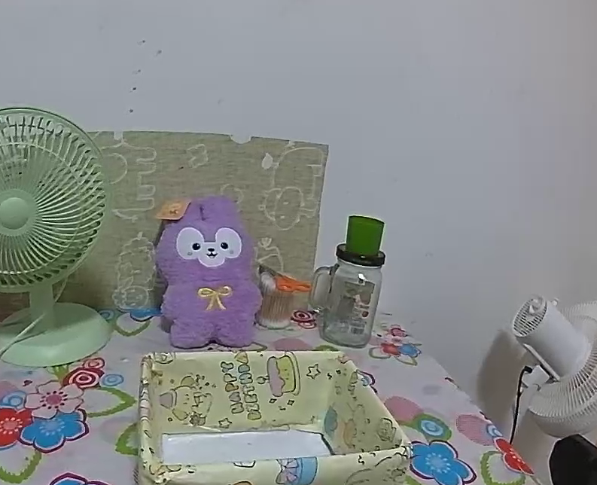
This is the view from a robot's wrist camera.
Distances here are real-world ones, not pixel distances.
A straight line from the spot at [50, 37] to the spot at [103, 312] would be 44.8 cm long.
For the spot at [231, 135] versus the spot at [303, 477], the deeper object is the spot at [231, 135].
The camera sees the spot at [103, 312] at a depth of 67.9 cm.
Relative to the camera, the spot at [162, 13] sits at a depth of 61.6 cm.
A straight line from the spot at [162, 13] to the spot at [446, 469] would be 69.7 cm long.
